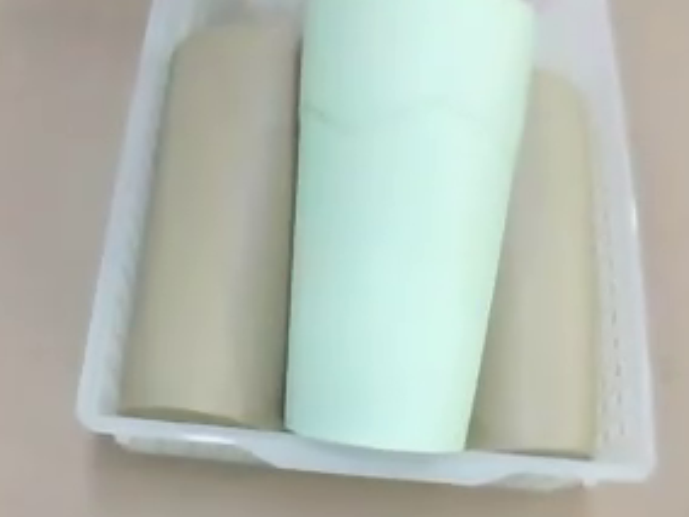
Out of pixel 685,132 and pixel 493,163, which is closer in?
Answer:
Pixel 493,163
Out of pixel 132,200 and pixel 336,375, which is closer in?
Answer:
Pixel 336,375
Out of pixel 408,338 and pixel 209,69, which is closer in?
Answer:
Pixel 408,338
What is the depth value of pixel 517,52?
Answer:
0.290 m
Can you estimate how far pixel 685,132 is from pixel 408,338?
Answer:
0.302 m
